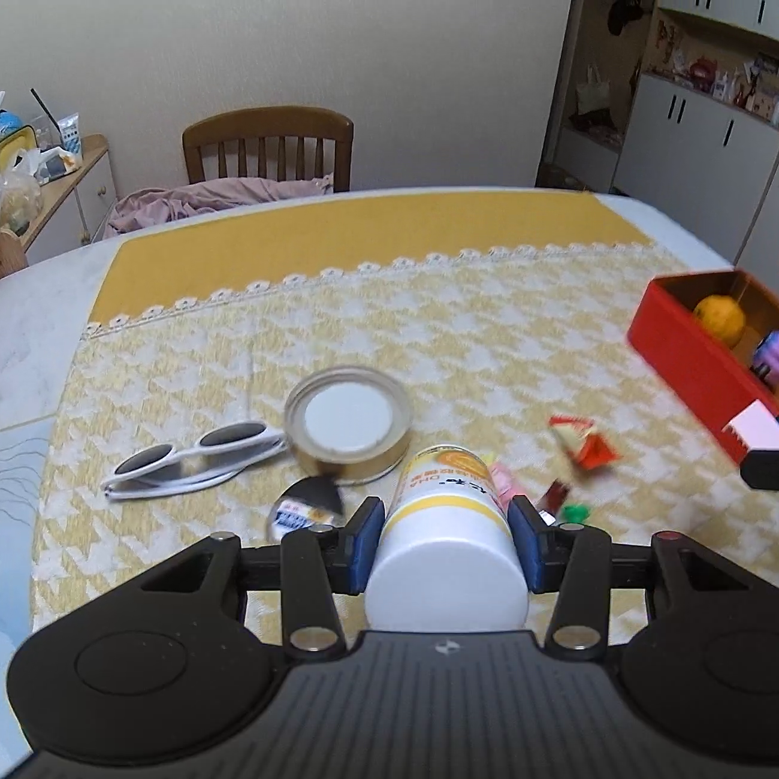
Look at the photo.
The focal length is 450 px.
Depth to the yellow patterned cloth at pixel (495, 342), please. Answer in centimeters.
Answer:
36.0 centimeters
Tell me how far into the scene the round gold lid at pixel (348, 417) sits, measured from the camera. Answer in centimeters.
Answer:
26.5 centimeters
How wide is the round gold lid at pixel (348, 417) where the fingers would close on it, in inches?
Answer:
2.9 inches
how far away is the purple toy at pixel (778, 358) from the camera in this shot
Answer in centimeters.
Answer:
33.2 centimeters
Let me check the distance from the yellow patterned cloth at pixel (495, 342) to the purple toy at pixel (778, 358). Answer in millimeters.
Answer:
270 millimeters
